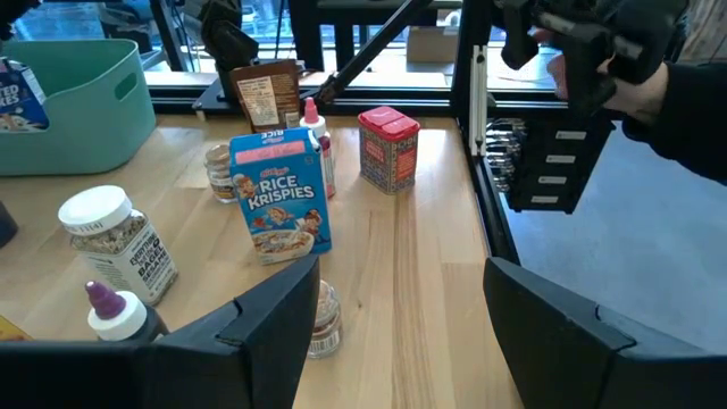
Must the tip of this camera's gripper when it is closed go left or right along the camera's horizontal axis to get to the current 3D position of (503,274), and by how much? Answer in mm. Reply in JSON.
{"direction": "right", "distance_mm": 24}

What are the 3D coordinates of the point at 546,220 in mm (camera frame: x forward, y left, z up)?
(1584, -779, -54)

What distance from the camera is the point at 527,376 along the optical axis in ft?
0.27

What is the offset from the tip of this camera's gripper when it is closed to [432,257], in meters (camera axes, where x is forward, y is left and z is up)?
(0.266, -0.057, -0.031)

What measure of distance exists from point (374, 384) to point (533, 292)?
0.23 m

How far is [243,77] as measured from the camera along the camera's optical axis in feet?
1.48

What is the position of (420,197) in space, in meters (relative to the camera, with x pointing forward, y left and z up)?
(0.447, -0.065, 0.014)

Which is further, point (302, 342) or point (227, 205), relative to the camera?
point (227, 205)

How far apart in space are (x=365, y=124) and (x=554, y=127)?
1.110 feet

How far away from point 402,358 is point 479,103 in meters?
0.36

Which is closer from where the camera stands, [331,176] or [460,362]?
[460,362]

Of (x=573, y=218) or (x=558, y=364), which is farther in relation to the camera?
(x=573, y=218)

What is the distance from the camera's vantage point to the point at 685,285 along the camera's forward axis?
1321mm

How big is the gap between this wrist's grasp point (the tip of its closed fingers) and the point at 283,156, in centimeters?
21.1

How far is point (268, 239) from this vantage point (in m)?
0.35

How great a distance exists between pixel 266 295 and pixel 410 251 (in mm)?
313

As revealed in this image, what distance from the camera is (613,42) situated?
0.911ft

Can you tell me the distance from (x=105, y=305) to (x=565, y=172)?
25.76 inches

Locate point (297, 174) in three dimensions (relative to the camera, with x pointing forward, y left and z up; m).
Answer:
(0.311, 0.059, 0.029)

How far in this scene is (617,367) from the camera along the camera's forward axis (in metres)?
0.06

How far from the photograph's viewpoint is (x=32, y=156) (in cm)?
45.1

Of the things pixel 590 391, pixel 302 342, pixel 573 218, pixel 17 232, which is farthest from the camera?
pixel 573 218

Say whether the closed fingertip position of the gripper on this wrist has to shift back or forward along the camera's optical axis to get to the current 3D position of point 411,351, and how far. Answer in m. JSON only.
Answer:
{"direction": "forward", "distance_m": 0.191}

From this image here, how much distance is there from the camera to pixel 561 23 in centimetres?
29.2

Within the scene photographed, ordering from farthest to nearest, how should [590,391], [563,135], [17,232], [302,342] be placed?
[563,135] > [17,232] > [302,342] > [590,391]

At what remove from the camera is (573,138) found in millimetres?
586

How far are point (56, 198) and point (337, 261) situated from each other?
37.3cm
